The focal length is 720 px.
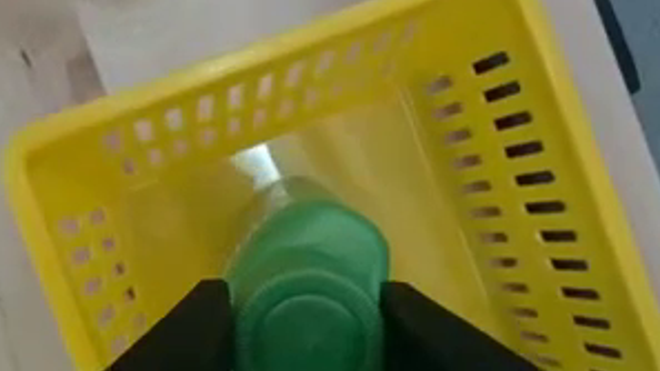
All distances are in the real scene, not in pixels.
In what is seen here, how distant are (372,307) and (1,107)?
132 mm

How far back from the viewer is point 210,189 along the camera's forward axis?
19.2cm

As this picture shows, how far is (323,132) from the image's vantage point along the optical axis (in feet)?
0.651

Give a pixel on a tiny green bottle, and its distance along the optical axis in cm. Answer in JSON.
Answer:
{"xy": [307, 307], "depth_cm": 9.5}

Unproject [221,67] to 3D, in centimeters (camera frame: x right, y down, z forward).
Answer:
(-2.2, -2.3, 14.2)

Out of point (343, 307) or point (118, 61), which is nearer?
point (343, 307)

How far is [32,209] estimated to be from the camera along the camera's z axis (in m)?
0.132

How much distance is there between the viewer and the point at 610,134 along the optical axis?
21.4cm

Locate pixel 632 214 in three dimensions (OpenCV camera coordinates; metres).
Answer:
(0.084, 0.008, 0.215)

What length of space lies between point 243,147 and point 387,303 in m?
0.101

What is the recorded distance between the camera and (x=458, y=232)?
0.671 feet

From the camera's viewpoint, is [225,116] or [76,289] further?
[225,116]

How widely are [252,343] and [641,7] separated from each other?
119.9 cm

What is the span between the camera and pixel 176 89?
0.140 m

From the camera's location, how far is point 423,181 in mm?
204

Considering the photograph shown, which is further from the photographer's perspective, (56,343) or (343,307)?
(56,343)

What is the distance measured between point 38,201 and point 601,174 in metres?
0.114

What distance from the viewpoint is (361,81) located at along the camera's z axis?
18.3cm
